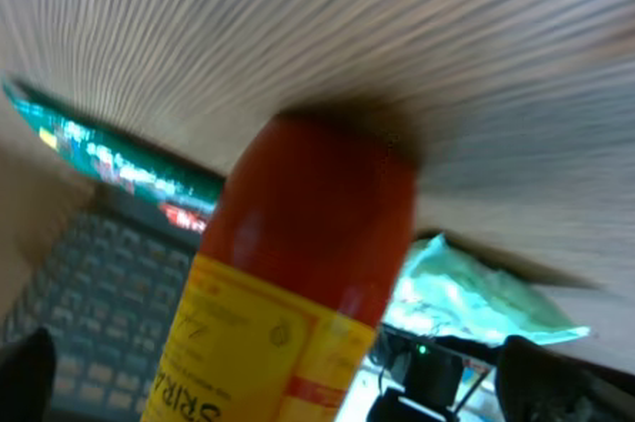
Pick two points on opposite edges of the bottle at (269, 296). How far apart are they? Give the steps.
Actual size ~ 5.5 cm
Edges: (191, 267), (375, 335)
Size in the image = sqrt((375 - 191)**2 + (335 - 267)**2) = 196 px
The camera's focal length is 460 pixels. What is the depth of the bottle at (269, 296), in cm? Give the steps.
Depth = focal length * actual size / size in the image = 460 * 5.5 / 196 = 12.9 cm
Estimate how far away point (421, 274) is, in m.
0.196
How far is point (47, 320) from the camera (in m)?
0.520
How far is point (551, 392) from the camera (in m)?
0.076
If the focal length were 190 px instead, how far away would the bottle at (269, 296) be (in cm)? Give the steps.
Depth = focal length * actual size / size in the image = 190 * 5.5 / 196 = 5.3 cm
